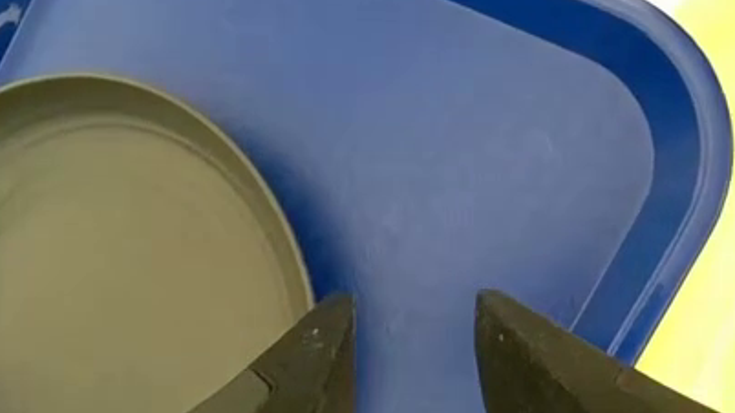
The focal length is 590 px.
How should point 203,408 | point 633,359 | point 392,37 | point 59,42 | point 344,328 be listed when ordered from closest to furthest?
point 203,408, point 344,328, point 633,359, point 392,37, point 59,42

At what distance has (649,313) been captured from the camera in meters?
0.201

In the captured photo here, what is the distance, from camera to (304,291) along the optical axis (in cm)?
23.2

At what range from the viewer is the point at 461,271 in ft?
0.790

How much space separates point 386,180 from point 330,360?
7.20 inches

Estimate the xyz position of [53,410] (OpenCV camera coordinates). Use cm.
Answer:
(-15.1, 9.8, 27.9)

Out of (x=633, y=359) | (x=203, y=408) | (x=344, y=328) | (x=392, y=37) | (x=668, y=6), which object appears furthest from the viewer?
(x=392, y=37)

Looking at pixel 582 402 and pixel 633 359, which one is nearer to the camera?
pixel 582 402

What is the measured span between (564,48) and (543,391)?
0.197 metres

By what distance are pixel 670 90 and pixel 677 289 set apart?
73 millimetres

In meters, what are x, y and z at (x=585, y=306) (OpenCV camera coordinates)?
(0.083, 0.038, 0.226)

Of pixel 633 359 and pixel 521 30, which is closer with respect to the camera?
pixel 633 359

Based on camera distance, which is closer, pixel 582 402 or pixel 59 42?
pixel 582 402

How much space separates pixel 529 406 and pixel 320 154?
19.7cm

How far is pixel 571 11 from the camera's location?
22.8 cm

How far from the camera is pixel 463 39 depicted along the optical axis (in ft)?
0.834

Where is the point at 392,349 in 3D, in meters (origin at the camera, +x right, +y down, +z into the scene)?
(0.010, 0.060, 0.244)

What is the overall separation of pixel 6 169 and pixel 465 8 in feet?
0.768

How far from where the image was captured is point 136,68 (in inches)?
11.73

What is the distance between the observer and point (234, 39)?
0.935 feet

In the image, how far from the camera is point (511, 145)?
24.3 cm

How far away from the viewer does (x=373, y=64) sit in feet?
0.866
